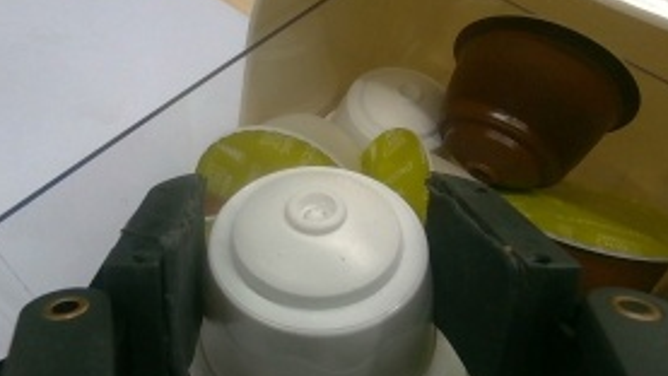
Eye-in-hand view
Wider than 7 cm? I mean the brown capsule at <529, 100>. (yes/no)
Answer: No.
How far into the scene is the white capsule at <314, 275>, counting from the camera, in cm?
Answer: 8.2 cm.
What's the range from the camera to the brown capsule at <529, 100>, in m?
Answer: The brown capsule at <529, 100> sits about 0.135 m away.
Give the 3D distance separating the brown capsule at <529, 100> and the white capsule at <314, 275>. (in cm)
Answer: roughly 8.9 cm
